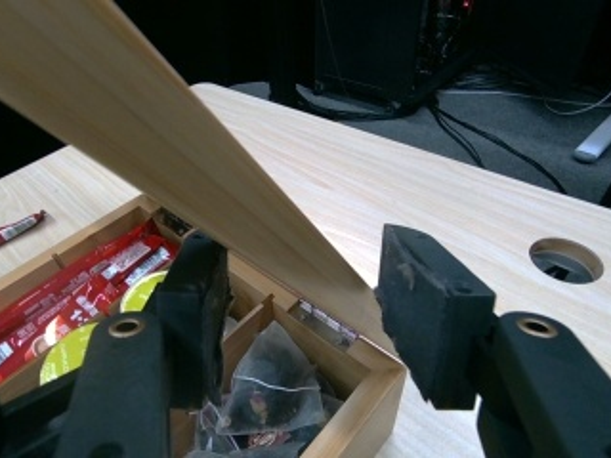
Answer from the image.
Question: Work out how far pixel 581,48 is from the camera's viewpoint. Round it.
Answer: Depth: 145 centimetres.

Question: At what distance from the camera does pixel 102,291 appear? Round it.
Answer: The camera is 24 centimetres from pixel 102,291.

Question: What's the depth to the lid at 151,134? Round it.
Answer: It's roughly 5 centimetres from the lens.

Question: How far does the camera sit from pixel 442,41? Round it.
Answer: Somewhere near 184 centimetres.

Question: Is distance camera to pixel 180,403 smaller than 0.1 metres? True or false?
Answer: True.

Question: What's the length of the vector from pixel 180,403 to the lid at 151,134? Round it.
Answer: roughly 5 centimetres

